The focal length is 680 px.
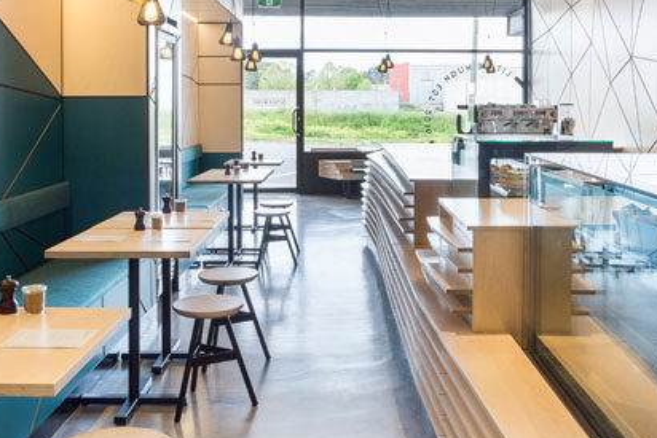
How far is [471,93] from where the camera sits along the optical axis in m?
12.4

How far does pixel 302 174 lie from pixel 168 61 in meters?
5.94

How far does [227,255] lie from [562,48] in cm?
631

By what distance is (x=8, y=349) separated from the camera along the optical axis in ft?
7.24

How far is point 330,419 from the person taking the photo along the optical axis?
12.1 feet

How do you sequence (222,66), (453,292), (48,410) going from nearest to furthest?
(453,292)
(48,410)
(222,66)

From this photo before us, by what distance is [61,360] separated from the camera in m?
2.12

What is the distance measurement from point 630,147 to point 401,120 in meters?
5.27

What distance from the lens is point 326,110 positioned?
40.6 feet

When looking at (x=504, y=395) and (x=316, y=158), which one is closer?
(x=504, y=395)

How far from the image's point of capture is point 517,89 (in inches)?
486

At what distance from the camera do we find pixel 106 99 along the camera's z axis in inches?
206

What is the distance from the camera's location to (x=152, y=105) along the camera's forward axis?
5326mm

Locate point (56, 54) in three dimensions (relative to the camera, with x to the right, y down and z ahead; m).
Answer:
(-2.07, -1.26, 5.15)

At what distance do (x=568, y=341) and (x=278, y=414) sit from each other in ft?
5.85

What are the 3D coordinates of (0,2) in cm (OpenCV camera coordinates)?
(-216, -143, 443)

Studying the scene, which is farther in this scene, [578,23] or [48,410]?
[578,23]

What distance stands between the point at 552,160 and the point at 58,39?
4.00 metres

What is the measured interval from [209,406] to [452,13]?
390 inches

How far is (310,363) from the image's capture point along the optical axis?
14.8ft

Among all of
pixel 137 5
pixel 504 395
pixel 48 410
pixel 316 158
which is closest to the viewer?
pixel 504 395

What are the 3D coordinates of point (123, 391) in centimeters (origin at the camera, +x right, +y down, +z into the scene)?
(-119, 99, 407)

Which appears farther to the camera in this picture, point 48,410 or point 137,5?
point 137,5
